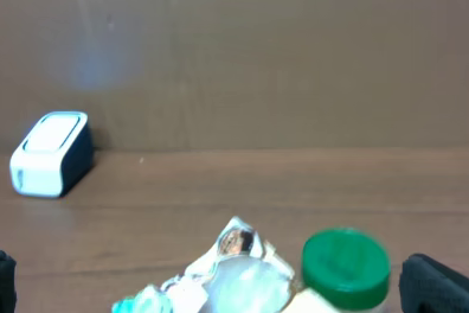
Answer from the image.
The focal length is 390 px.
[request] With 300 millimeters more along my pointing direction, would I still be short of the jar?
[reply] No.
[request] sideways offset the jar vs gripper
[reply] 98 millimeters to the right.
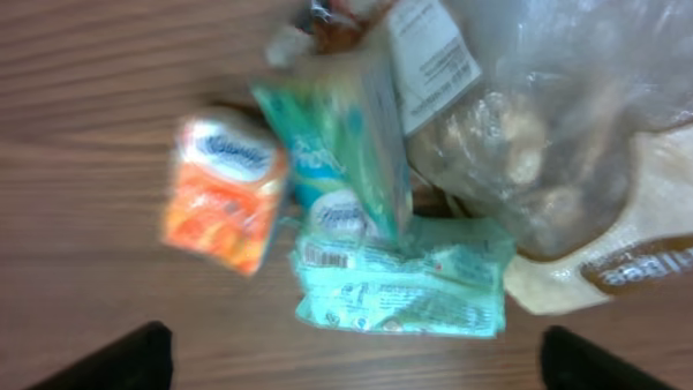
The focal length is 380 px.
[request] With 30 millimeters more along my pointing direction, would I still be short of the teal packet at (329, 107)?
[reply] Yes.
[request] sideways offset the orange packet at (232, 169) vs gripper
[reply] 61 millimeters to the left.
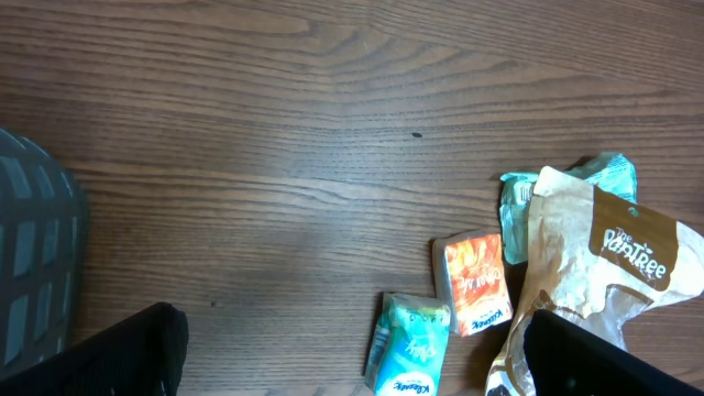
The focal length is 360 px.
[request] With 80 millimeters more along my pointing direction, would I still be short of the orange packet at (468, 264)?
[reply] Yes.
[request] sideways offset the teal packet at (411, 331) vs gripper
[reply] 43 millimeters to the right.
